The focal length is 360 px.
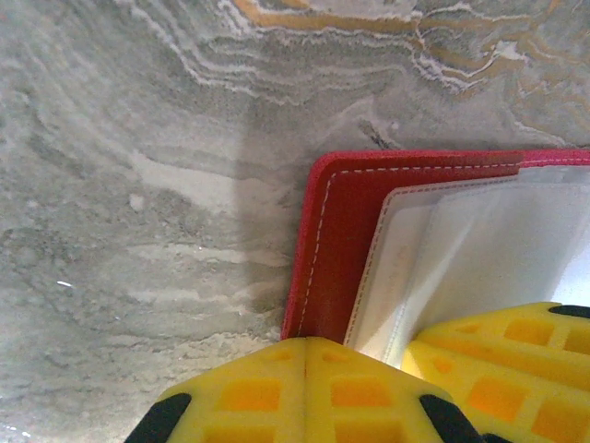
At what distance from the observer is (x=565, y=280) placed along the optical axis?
0.134 metres

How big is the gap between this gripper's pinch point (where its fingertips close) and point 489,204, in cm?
6.3

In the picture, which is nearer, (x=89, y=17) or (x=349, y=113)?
(x=89, y=17)

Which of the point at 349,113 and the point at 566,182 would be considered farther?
the point at 566,182

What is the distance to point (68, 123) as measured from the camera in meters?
0.053

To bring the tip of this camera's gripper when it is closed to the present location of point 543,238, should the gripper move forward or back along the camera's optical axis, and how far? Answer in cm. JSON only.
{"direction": "forward", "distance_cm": 2.3}

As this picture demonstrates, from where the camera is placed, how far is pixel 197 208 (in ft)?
0.220

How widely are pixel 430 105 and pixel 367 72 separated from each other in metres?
0.018

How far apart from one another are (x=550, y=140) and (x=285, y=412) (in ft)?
0.327

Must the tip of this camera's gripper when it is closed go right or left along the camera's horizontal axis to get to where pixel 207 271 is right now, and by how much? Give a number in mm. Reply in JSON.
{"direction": "left", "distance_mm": 20}

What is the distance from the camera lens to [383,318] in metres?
0.095

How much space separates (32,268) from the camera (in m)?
0.060

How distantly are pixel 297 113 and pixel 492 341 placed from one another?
7.6 centimetres

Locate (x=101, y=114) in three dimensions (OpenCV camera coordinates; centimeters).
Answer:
(-3.0, -1.6, 5.4)

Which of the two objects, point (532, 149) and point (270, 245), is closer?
point (270, 245)

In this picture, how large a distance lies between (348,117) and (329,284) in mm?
37

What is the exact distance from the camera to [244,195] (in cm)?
7.0

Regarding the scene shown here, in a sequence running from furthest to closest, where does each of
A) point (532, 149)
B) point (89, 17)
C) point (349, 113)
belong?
point (532, 149) > point (349, 113) > point (89, 17)

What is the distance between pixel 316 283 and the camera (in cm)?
8.2

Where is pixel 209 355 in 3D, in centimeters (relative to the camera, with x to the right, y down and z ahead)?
(-2.1, 3.1, 8.4)

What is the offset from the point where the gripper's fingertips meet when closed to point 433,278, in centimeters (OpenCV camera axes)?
(3.5, -2.0, 0.4)

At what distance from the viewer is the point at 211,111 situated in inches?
2.39

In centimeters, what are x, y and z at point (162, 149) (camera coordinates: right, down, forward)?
(-2.3, -1.2, 6.0)

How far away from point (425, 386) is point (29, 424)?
7.9 cm

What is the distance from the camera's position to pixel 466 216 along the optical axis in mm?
93

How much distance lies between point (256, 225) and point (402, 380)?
41 mm

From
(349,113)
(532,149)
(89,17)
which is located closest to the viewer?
(89,17)
